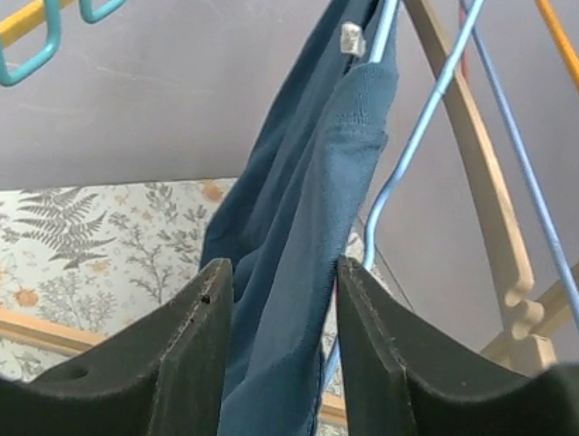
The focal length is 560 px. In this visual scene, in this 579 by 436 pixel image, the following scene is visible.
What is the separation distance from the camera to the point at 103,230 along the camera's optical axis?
64.9 centimetres

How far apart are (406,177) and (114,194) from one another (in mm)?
375

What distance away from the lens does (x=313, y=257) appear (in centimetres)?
15.2

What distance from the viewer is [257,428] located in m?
0.15

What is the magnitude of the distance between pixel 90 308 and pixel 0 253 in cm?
11.5

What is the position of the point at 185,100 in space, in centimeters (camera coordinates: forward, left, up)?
(69.3, 13.1, 14.8)

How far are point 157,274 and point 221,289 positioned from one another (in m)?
0.53

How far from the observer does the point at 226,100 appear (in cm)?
71.8

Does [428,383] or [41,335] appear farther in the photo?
[41,335]

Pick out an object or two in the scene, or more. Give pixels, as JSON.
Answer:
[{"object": "pale blue wire hanger", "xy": [390, 10]}, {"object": "dark blue t-shirt", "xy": [312, 178]}]

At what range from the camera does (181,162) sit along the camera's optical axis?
76.9 centimetres

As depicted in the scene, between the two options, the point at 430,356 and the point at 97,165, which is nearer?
the point at 430,356

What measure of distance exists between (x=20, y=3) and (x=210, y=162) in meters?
0.33

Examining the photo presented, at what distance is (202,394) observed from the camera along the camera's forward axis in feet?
0.32

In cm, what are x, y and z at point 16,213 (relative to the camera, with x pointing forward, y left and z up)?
(62.6, 31.1, 0.5)

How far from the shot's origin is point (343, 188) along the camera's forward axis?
0.15 meters

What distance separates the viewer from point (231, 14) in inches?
24.61
